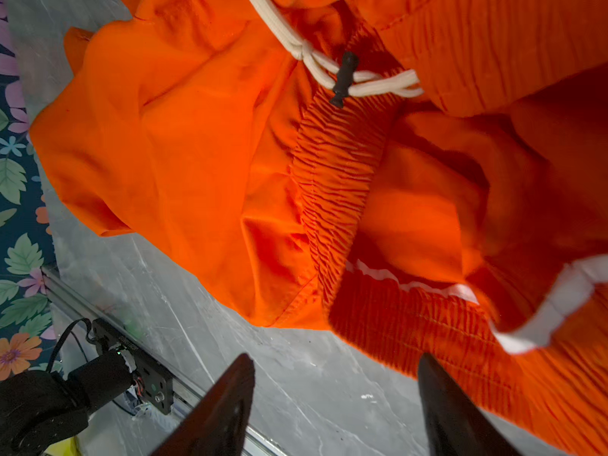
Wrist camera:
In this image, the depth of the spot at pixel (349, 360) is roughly 21.8 centimetres.
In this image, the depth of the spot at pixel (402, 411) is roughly 20.1 centimetres.
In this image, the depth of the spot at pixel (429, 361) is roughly 8.0 centimetres.
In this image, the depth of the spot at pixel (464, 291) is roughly 14.7 centimetres.
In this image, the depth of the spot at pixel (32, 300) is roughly 59.9 centimetres.
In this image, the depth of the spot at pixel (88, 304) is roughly 50.6 centimetres.
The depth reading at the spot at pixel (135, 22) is 16.9 centimetres.
